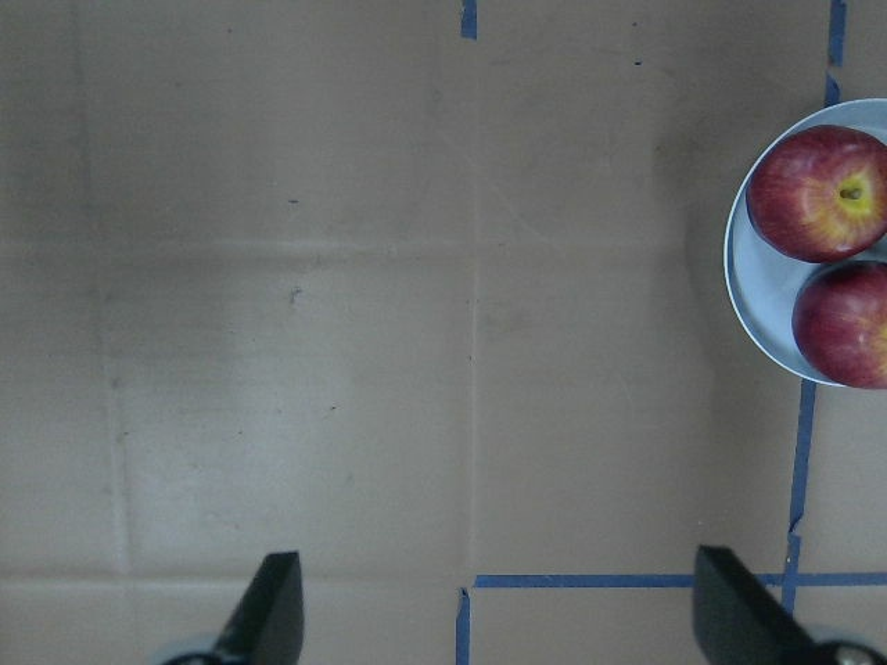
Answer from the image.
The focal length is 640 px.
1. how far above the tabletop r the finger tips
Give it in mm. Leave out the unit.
283
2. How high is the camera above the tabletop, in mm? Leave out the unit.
433
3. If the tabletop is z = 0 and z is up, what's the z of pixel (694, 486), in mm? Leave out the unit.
0
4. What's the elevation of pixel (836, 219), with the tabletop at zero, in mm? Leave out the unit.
73
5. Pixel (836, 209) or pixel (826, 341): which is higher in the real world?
pixel (836, 209)
